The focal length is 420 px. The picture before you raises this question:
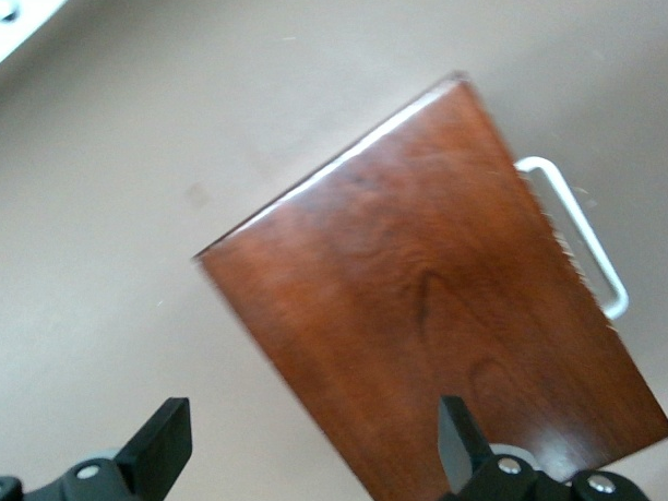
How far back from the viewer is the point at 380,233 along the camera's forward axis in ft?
1.082

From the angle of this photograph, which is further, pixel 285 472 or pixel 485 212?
pixel 285 472

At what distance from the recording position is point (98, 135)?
561 millimetres

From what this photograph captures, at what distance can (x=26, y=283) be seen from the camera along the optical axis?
2.051 feet

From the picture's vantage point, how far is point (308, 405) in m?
0.372

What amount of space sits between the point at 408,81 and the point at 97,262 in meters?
0.488

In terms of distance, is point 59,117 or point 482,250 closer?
point 482,250

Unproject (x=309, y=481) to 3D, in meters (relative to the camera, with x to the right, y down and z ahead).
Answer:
(-0.037, 0.353, 0.640)

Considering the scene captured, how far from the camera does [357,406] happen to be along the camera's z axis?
366mm

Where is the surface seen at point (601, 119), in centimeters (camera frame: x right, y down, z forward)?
(30.9, -15.1, 47.9)

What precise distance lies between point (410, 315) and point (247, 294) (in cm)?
13.6

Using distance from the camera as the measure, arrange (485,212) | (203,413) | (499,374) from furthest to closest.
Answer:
(203,413), (499,374), (485,212)

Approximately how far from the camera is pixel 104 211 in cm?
58.4

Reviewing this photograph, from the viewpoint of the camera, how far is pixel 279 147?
1.754ft

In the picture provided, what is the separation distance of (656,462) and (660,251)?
0.971 feet

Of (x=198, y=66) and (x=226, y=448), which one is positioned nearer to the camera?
(x=198, y=66)

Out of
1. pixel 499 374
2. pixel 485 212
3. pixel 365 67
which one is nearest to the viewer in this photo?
pixel 485 212

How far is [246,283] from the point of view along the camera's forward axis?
13.90 inches

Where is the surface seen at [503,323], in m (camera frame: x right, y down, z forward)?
(0.135, 0.058, 0.334)

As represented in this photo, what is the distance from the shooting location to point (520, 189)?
310 millimetres

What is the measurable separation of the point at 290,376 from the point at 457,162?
224mm

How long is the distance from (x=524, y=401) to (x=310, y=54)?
1.429 feet

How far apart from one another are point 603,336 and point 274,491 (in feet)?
1.775
